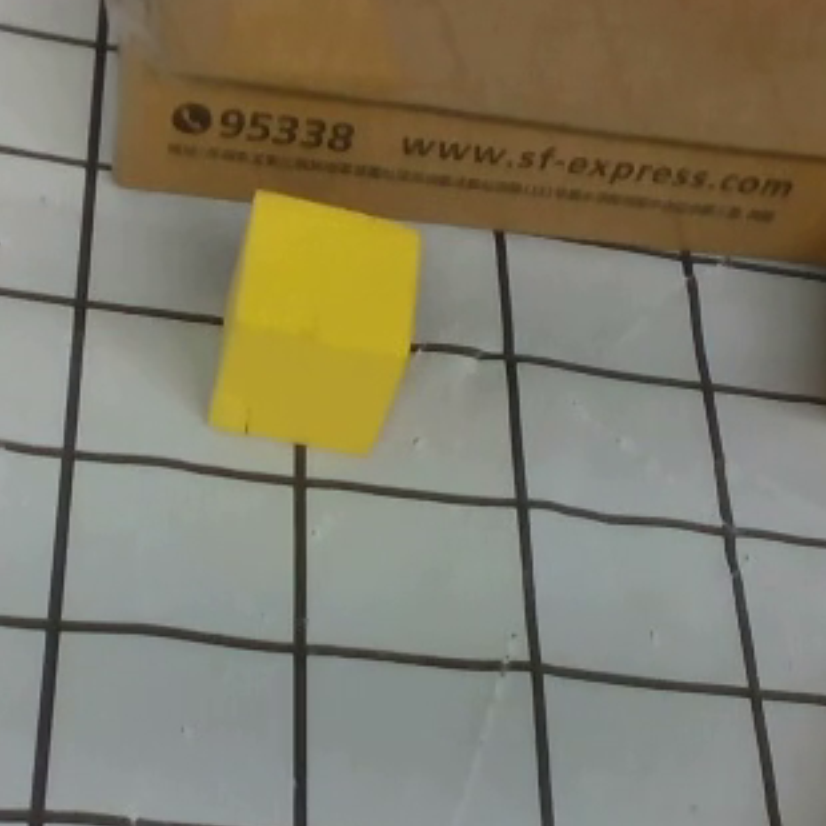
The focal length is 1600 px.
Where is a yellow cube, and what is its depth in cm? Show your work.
Location: (326, 283)
Edge pixels: (297, 441), (341, 210)
Size in the image = sqrt((341 - 297)^2 + (441 - 210)^2) = 235 px
Real size: about 4.8 cm
Depth = focal length * real size / size in the image = 1600 * 4.8 / 235 = 32.7 cm
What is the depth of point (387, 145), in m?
0.36
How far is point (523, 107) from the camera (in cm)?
34.8
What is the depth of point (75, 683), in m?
0.31
